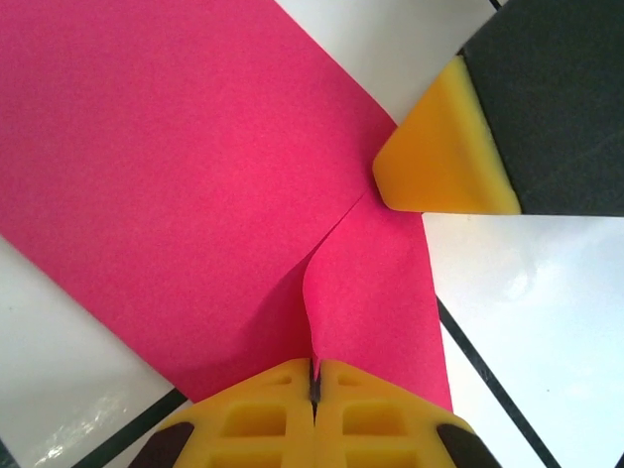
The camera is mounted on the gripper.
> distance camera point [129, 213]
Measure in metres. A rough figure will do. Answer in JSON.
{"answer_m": 0.09}
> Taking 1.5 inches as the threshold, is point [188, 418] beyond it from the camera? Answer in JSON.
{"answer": true}
